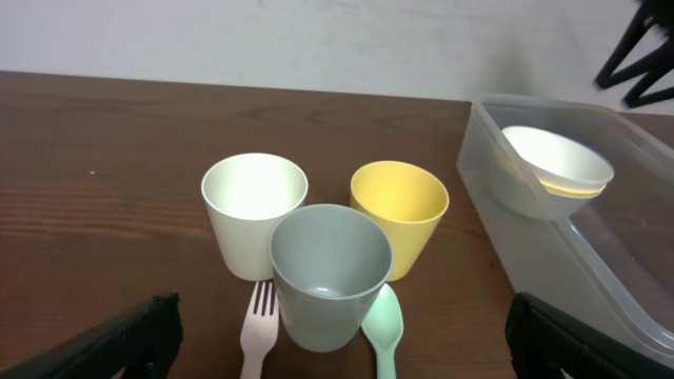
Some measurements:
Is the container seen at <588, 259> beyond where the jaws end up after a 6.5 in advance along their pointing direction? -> no
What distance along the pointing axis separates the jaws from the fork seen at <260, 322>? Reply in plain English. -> Projected onto the approach axis, the distance from the fingertips to the fork seen at <260, 322> comes to 112 mm.
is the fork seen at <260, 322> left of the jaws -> yes
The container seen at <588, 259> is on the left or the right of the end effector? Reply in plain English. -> To bring the tool in line with the container seen at <588, 259>, nudge it right.
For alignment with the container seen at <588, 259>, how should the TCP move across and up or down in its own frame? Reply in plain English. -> The sideways and vertical offset from the gripper's axis to the container seen at <588, 259> is 157 mm to the right and 61 mm down.
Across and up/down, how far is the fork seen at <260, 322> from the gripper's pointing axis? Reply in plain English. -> The alignment correction needed for the fork seen at <260, 322> in the gripper's own frame is 58 mm to the left and 126 mm down.
